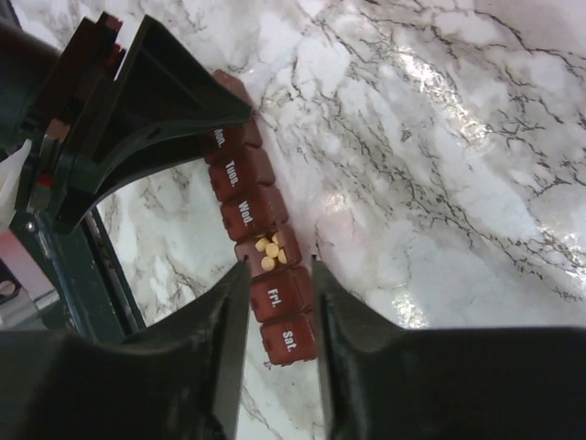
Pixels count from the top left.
[INFO] range to point (26, 42) (inches): 6.3
[INFO] how much farther point (494, 72) is than point (79, 177) (inches): 1.2
[INFO] greater camera distance (point (86, 107), point (307, 362)): point (307, 362)
[INFO] depth of point (483, 273) (inches): 7.5
[INFO] d(point (79, 177), point (86, 107)) (inches): 1.2
